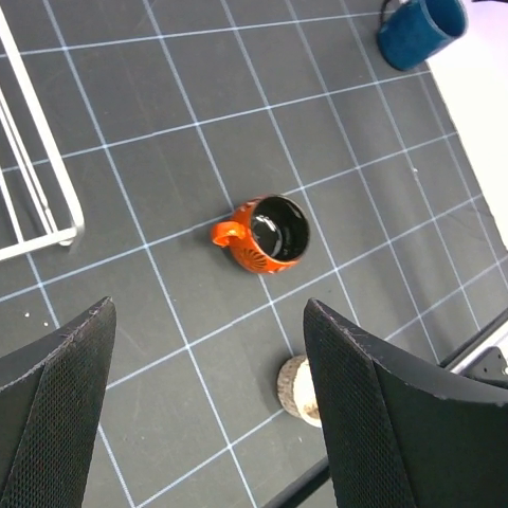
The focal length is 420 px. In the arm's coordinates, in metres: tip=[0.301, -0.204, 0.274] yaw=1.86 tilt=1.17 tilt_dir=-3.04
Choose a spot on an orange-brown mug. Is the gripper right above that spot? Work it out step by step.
Orange-brown mug: at (267, 233)
Going straight down, the gripper lands at: (96, 341)
Offset right in the image ≈ 0.169 m
Offset up in the image ≈ 0.118 m
Image right, in the arm's axes = (cos(yaw), sin(yaw)) = (cos(1.86), sin(1.86)) = (-0.285, 0.958)
Image up, in the arm's axes = (-sin(yaw), cos(yaw)) = (-0.958, -0.285)
Move = offset right × image right + offset up × image up = 0.169 × (-0.285, 0.958) + 0.118 × (-0.958, -0.285) = (-0.161, 0.128) m
Target = tip + move = (0.301, -0.204) + (-0.161, 0.128) = (0.140, -0.076) m
Distance to move = √((-0.161)² + 0.128²) = 0.206 m
Lined up (within 0.02 m)? 0.206 ≥ 0.02, so no
